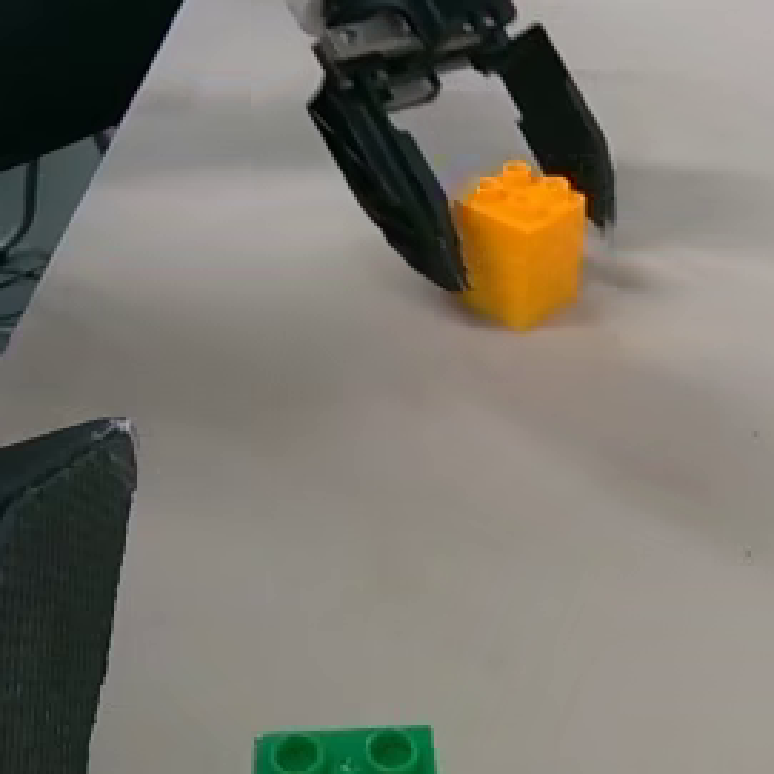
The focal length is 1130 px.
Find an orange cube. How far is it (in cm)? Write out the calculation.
Pixel: (521, 221)
Edge pixels: (519, 164), (519, 329)
Span in pixels = 329 - 164 = 165 px
Actual span ≈ 5.0 cm
Distance from the camera = focal length * actual span / span in pixels = 1130 * 5.0 / 165 = 34.2 cm
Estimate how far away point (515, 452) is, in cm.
29.6
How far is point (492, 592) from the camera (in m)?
0.255
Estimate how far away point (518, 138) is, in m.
0.453
